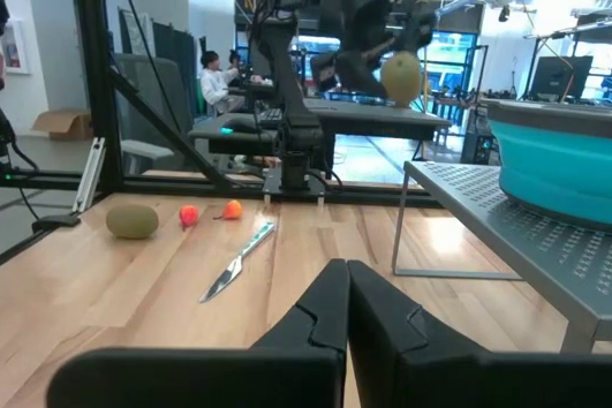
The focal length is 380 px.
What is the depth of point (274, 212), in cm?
69.3
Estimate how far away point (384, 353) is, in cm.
6.5
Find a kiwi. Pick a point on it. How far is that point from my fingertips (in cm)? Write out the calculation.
Where the fingertips would meet: at (352, 273), depth ≈ 10.9 cm
Kiwi: at (130, 218), depth ≈ 53.6 cm
Forward = object depth - fingertip depth = 53.6 - 10.9 = 42.7 cm
Right of the fingertips ≈ -27.6 cm
Down from the fingertips ≈ -0.6 cm
Total distance = √(forward² + right² + down²) = √(42.7² + (-27.6)² + (-0.6)²) = 50.8 cm
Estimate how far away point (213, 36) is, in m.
4.90
